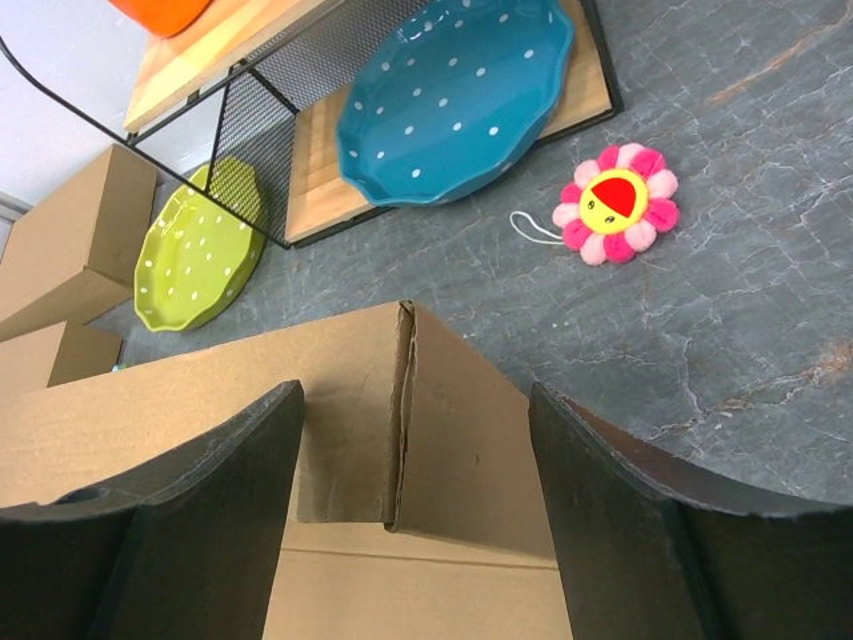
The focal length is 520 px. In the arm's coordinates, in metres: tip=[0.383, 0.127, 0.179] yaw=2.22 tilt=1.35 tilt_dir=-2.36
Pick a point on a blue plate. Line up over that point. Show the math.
Blue plate: at (457, 94)
Spot straight below the gripper: (417, 394)
Error right in the image ≈ -0.045 m, after correcting for the viewing angle (in raw pixels, the point is right of the landing spot)
Error up in the image ≈ 0.278 m
Image right, in the arm's axes = (cos(yaw), sin(yaw)) = (cos(2.22), sin(2.22)) = (-0.605, 0.797)
Image up, in the arm's axes = (-sin(yaw), cos(yaw)) = (-0.797, -0.605)
Move = error right × image right + error up × image up = -0.045 × (-0.605, 0.797) + 0.278 × (-0.797, -0.605) = (-0.194, -0.204) m
Goal = tip + move = (0.383, 0.127) + (-0.194, -0.204) = (0.189, -0.077) m
Length of the move = √((-0.194)² + (-0.204)²) = 0.282 m
Lined up already (within 0.02 m)? 0.282 ≥ 0.02, so no
